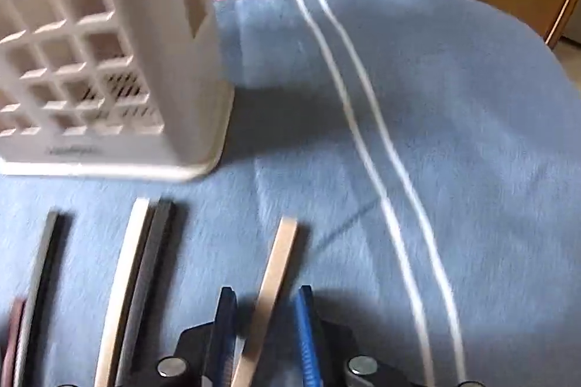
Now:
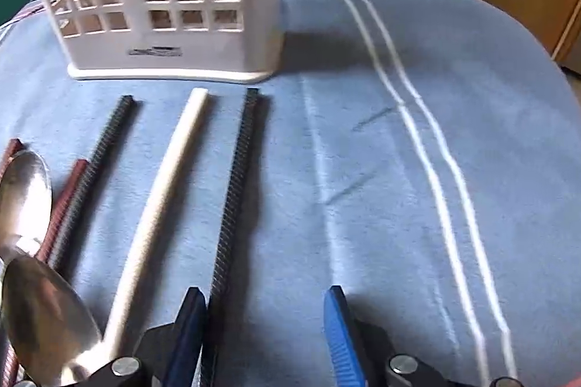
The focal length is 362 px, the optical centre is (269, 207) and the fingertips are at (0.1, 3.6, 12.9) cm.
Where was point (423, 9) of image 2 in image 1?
[408, 29]
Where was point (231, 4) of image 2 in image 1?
[140, 102]
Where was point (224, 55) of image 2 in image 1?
[151, 153]
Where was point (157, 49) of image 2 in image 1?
[74, 150]
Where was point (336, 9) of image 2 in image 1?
[301, 42]
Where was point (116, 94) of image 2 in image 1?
[43, 204]
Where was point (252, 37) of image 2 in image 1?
[180, 128]
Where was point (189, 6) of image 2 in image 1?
[91, 110]
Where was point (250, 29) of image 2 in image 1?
[173, 121]
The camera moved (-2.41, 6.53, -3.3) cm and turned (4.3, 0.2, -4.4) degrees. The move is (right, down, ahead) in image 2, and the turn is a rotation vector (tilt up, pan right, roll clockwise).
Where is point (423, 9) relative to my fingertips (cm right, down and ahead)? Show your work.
In image 1: (408, 29)
Lens distortion: too large to triangulate
Depth ≈ 23.0 cm
Right of the camera ≈ 11.9 cm
Down from the camera ≈ -15.4 cm
Offset = (right, down, depth) - fingertips = (11.9, -15.4, 23.0) - (0.1, 3.6, 12.9) = (11.8, -19.0, 10.1) cm
Between the fingers? no
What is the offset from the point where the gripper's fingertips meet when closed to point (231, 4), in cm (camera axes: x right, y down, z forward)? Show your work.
In image 1: (140, 102)
Lens distortion: too large to triangulate
Depth ≈ 15.0 cm
Right of the camera ≈ -1.8 cm
Down from the camera ≈ -9.5 cm
Offset = (right, down, depth) - fingertips = (-1.8, -9.5, 15.0) - (0.1, 3.6, 12.9) = (-1.9, -13.1, 2.1) cm
Between the fingers? no
